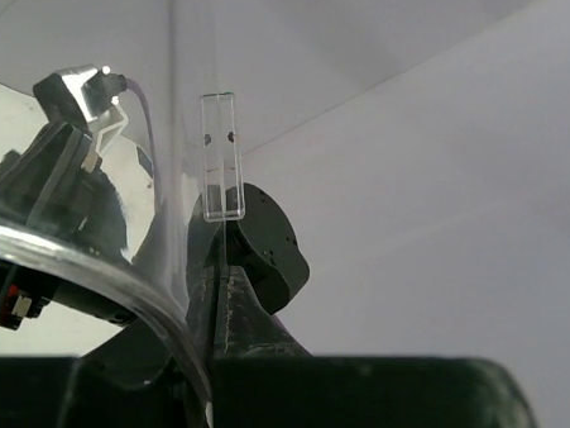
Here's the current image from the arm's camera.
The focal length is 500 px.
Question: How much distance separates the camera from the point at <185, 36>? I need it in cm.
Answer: 58.3 cm.

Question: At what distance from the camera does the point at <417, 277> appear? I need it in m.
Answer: 0.732 m.

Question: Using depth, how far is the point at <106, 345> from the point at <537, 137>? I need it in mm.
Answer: 715 mm.

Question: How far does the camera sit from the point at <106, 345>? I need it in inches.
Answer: 3.3 in.

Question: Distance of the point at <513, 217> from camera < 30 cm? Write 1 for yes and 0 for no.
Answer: 0

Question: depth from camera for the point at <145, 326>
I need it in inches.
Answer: 3.7 in.

